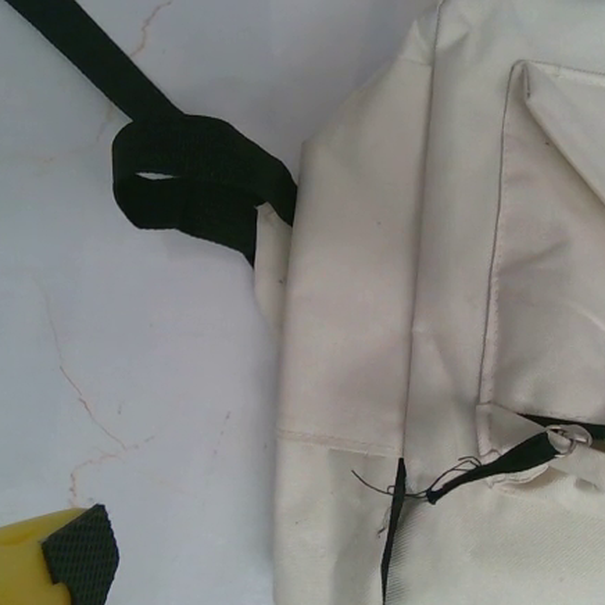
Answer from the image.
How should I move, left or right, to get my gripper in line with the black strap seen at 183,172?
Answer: left
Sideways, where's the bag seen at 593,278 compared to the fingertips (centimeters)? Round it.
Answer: 8 to the right
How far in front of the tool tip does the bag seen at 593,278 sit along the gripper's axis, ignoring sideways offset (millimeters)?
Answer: 130
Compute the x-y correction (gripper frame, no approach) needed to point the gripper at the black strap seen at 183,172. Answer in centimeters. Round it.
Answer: 7 to the left, 4 up
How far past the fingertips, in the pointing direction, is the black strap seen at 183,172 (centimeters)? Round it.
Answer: 14
